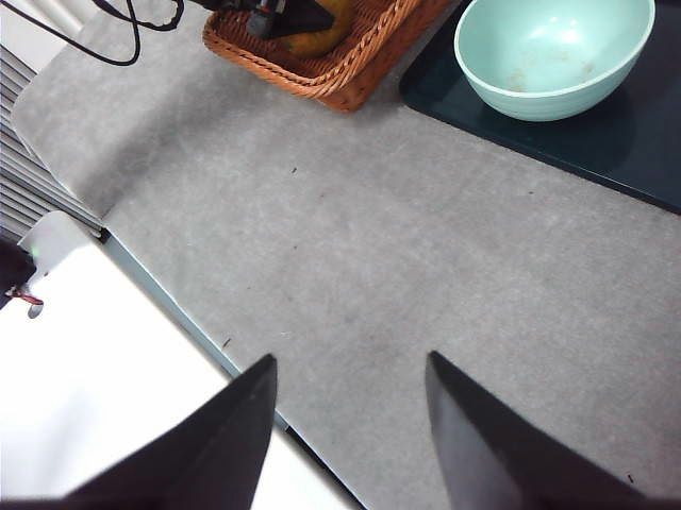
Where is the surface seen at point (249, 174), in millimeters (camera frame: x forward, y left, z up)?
(440, 91, 73)

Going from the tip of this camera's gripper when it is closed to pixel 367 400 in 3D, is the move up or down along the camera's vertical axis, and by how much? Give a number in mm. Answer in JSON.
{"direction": "down", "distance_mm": 66}

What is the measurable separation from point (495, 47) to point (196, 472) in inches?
14.57

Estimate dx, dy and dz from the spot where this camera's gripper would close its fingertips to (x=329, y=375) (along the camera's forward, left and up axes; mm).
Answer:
(206, 14, -54)

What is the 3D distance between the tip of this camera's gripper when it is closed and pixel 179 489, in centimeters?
6.0

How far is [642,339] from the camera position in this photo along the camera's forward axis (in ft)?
0.89

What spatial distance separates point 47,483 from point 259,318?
21.2 centimetres

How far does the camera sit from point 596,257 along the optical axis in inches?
11.73

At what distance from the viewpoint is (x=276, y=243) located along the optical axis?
394 millimetres

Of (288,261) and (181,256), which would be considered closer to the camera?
(288,261)

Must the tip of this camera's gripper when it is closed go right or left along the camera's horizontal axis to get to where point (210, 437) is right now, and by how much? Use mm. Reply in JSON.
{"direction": "left", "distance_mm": 25}

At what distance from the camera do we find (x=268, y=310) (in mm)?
369

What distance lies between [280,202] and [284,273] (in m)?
0.07

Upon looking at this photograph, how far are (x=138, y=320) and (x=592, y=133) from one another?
1.254 feet

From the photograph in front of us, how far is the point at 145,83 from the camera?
0.57 m

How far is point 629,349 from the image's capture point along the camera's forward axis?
0.27 metres

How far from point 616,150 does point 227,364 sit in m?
0.32

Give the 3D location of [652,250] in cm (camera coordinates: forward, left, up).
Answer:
(28.8, -18.1, 0.2)

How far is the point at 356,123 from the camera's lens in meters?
0.42

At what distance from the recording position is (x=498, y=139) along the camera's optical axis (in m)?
0.35

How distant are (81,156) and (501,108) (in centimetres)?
46.6

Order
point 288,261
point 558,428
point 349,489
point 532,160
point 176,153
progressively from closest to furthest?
point 558,428 → point 349,489 → point 532,160 → point 288,261 → point 176,153

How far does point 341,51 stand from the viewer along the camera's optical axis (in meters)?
0.45

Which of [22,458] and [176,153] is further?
[176,153]

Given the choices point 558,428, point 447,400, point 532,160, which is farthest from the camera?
point 532,160

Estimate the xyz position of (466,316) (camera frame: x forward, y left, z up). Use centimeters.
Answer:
(31.2, -7.6, -4.1)

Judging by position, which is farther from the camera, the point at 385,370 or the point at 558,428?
the point at 385,370
